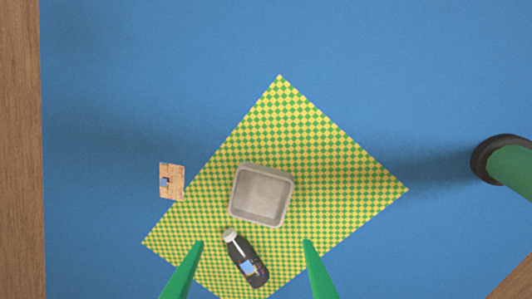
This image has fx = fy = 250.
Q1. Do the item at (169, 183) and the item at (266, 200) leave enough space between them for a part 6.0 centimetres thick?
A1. yes

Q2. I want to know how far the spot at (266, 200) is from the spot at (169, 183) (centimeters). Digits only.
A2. 21.0

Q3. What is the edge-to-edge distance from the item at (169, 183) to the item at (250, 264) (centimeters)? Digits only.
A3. 11.2

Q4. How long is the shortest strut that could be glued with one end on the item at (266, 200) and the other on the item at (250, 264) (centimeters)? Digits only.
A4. 3.2

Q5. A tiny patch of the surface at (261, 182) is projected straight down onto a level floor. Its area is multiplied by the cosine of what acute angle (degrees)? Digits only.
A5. 0

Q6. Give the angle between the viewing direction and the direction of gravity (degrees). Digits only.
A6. 22

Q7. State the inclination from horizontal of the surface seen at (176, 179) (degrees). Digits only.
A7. 0

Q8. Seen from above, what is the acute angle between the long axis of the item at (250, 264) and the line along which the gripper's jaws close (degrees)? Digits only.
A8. 61

